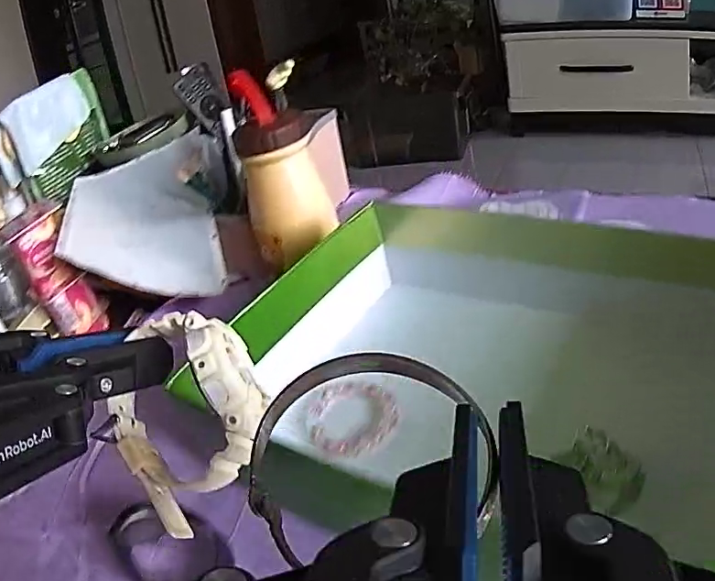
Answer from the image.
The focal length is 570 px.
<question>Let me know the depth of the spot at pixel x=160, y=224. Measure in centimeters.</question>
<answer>Depth: 49 centimeters.</answer>
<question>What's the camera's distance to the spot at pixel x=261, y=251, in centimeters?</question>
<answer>The spot at pixel x=261, y=251 sits about 47 centimeters away.</answer>
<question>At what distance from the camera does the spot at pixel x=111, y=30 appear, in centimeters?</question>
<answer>Roughly 274 centimeters.</answer>
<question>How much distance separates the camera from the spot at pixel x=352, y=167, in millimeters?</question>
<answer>It's roughly 1969 millimeters from the lens.</answer>
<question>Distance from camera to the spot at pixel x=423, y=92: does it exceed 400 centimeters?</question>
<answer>no</answer>
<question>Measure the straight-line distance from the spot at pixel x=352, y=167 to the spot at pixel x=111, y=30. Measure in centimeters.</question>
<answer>They're about 191 centimeters apart.</answer>
